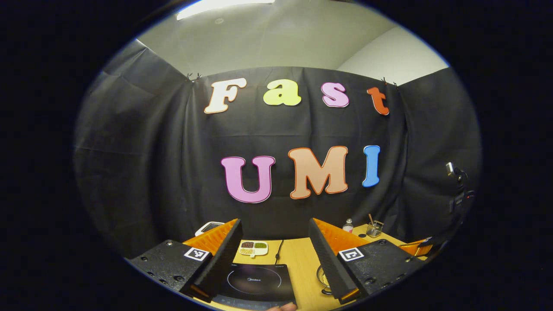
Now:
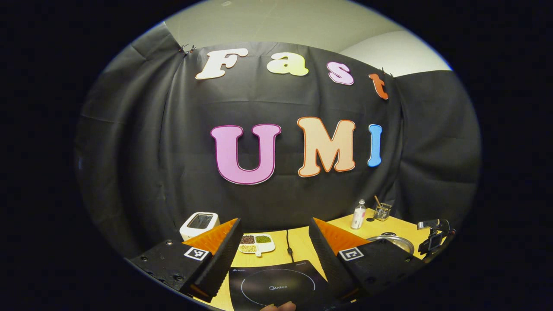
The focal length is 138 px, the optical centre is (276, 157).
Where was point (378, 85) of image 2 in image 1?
[377, 100]
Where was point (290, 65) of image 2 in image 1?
[284, 95]
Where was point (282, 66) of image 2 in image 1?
[277, 97]
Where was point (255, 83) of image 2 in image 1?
[254, 116]
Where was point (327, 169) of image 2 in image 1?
[318, 192]
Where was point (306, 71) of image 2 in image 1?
[298, 99]
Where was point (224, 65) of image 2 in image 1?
[226, 98]
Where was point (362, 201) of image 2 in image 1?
[349, 220]
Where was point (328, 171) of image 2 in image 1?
[319, 194]
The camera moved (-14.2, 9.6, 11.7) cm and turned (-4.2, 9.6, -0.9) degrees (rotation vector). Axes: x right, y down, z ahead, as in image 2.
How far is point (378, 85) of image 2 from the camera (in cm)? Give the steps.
Same point in image 1: (377, 100)
Lens distortion: too large to triangulate
Depth by eye ≈ 68.0 cm
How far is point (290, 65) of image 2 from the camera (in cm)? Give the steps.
Same point in image 1: (284, 95)
Lens distortion: too large to triangulate
Depth by eye ≈ 59.5 cm
